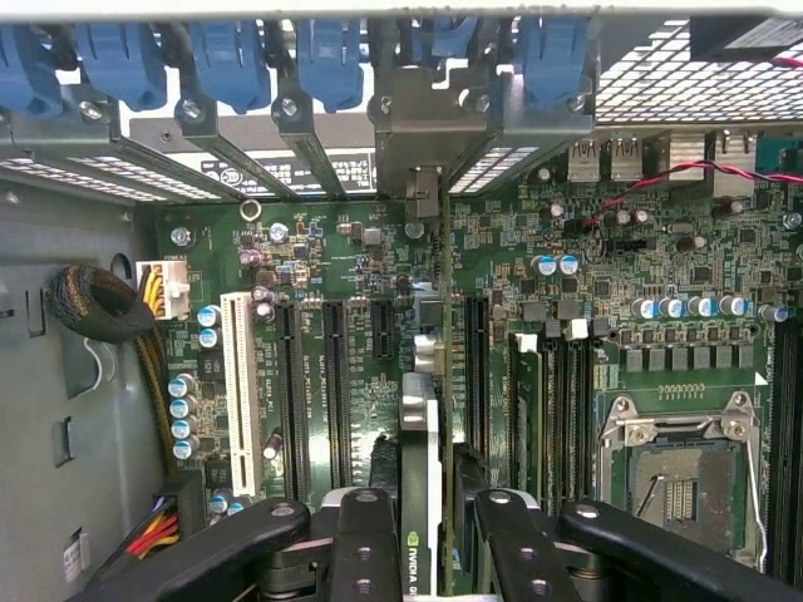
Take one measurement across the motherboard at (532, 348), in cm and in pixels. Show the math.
Physical size ≈ 27.0 cm
Edge pixels: (193, 311), (784, 376)
Apparent size = √((784 − 193)² + (376 − 311)²) = 595 px
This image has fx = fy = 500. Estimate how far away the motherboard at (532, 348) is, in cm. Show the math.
Depth = focal length × physical size / apparent size = 500 × 27.0 / 595 = 22.7 cm
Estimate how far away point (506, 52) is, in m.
0.101
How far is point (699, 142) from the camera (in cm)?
18.9
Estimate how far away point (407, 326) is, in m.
0.218
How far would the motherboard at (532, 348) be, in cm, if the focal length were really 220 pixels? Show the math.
Depth = focal length × physical size / apparent size = 220 × 27.0 / 595 = 10.0 cm
